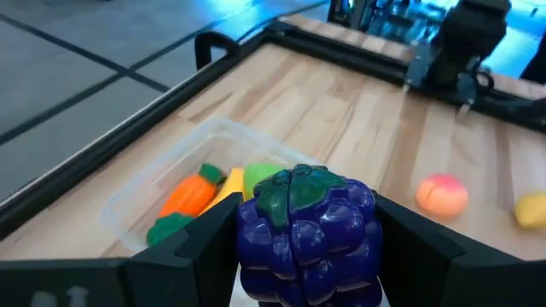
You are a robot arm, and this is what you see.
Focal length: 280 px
(1) What is the distance between the camera and the carrot @ (192, 194)?
A: 4 cm B: 8 cm C: 29 cm D: 15 cm
Solution: C
(2) What is the distance between the camera and the surface at (137, 226)?
A: 161 cm B: 92 cm C: 30 cm D: 52 cm
Solution: C
(3) What is the distance between the camera and the surface at (246, 135)?
A: 87 cm B: 41 cm
Solution: B
(4) What is the distance between the camera and the surface at (276, 218)?
A: 11 cm B: 7 cm C: 27 cm D: 17 cm
Solution: B
(5) What is the distance between the camera and the surface at (293, 221)?
A: 15 cm B: 7 cm
Solution: B
(6) What is the distance between the camera and the surface at (165, 49)?
A: 372 cm B: 128 cm C: 75 cm D: 218 cm
Solution: D
(7) ok so the surface at (399, 36) and the surface at (244, 52), which one is further away from the camera in this shot
A: the surface at (244, 52) B: the surface at (399, 36)
Solution: B
(8) How far apart are the carrot @ (192, 194) and the surface at (246, 135) in real space, point to point?
A: 9 cm B: 15 cm C: 4 cm D: 6 cm
Solution: B
